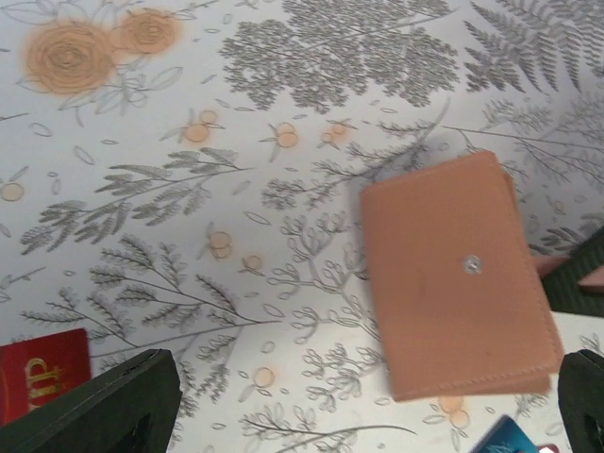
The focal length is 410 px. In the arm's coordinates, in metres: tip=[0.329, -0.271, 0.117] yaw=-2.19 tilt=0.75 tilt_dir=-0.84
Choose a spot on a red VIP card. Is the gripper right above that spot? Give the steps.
Red VIP card: at (17, 375)
Spot straight below the gripper: (324, 360)
Gap right in the image: about -0.132 m
Gap up in the image: about -0.006 m
Image right, in the arm's axes = (cos(yaw), sin(yaw)) = (cos(-2.19), sin(-2.19)) = (-0.580, -0.814)
Image up, in the arm's axes = (-sin(yaw), cos(yaw)) = (0.814, -0.580)
Move = gap right * image right + gap up * image up = -0.132 * (-0.580, -0.814) + (-0.006) * (0.814, -0.580) = (0.072, 0.111) m
New position = tip + move = (0.329, -0.271) + (0.072, 0.111) = (0.401, -0.160) m
Distance to move = sqrt(0.072^2 + 0.111^2) = 0.132 m
Lined up (within 0.02 m)? 0.132 >= 0.02, so no
